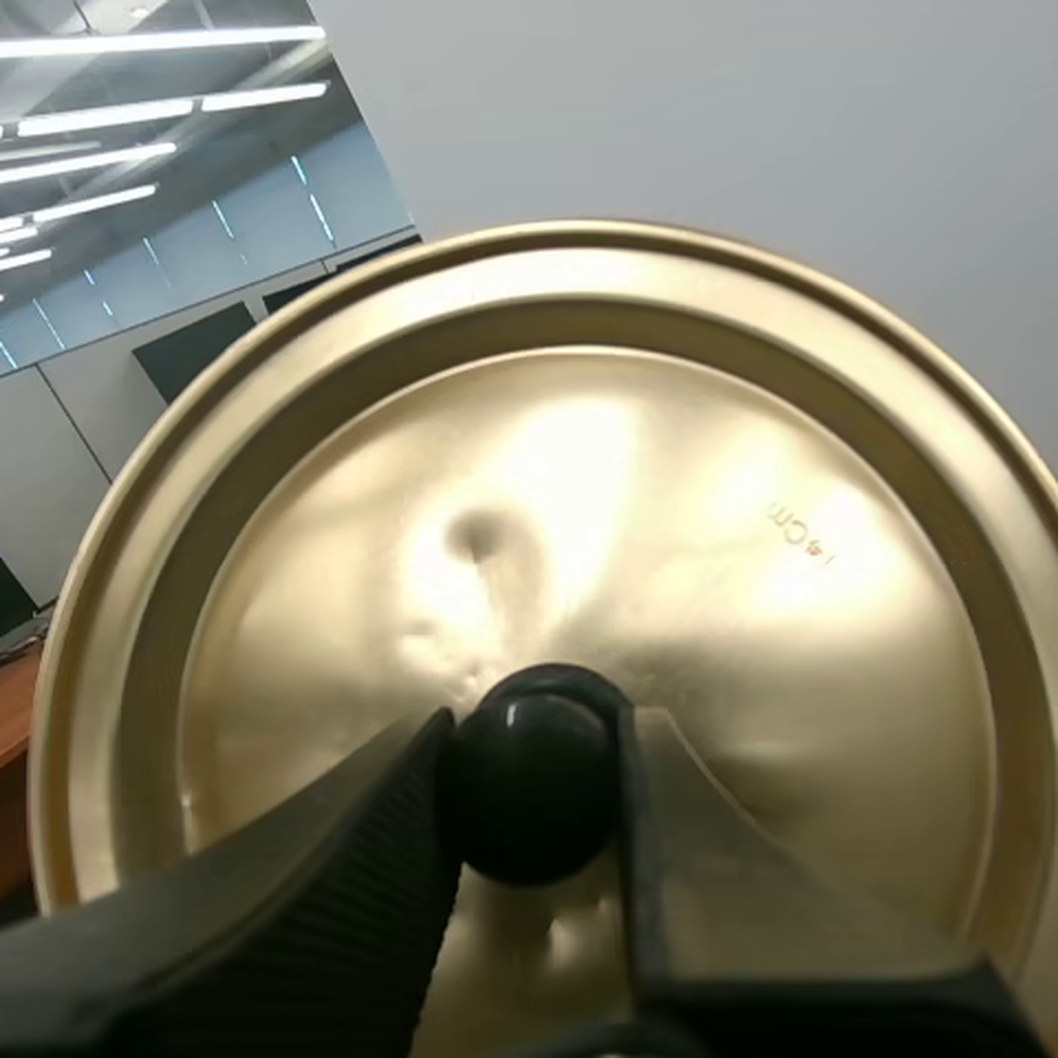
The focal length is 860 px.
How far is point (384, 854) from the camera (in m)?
0.094
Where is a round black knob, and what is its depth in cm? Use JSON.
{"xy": [530, 772], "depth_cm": 11.5}
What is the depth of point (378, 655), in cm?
14.2
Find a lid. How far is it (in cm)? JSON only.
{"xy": [651, 457], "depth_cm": 14.5}
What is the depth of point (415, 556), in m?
0.145
